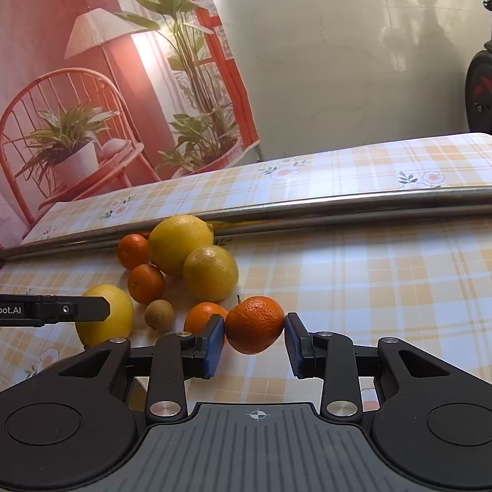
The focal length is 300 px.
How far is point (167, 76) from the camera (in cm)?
82.8
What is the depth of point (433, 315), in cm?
18.4
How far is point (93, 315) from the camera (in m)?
0.197
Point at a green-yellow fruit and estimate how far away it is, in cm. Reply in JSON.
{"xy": [177, 235], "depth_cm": 26.3}
